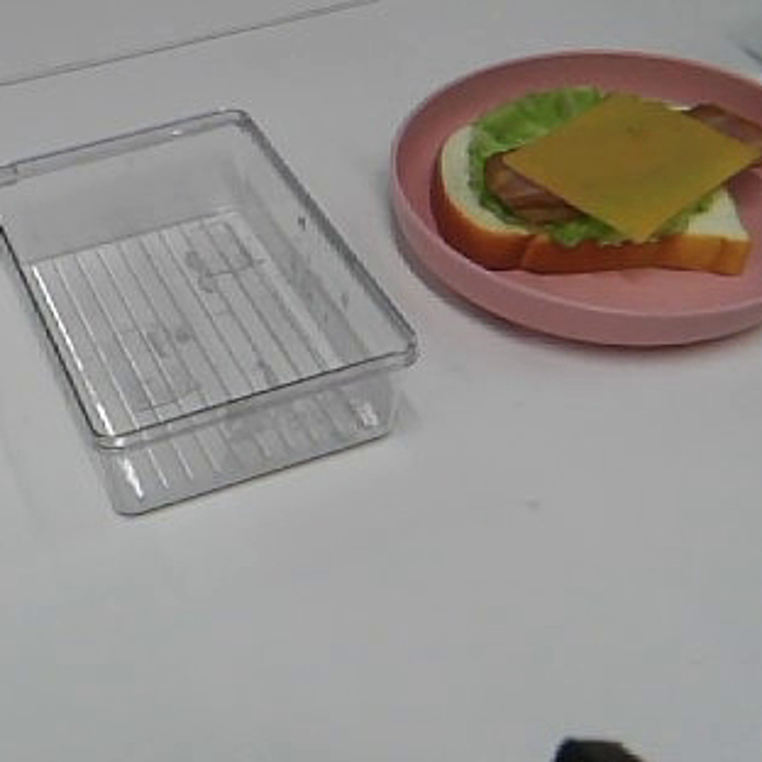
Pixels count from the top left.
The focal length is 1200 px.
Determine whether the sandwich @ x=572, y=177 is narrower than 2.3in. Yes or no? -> no
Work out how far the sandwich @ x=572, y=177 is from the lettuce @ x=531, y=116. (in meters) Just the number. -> 0.059
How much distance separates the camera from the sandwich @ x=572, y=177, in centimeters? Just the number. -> 55.3
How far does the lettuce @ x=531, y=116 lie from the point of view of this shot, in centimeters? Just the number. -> 59.5
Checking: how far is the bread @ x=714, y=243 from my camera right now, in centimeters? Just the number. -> 54.0
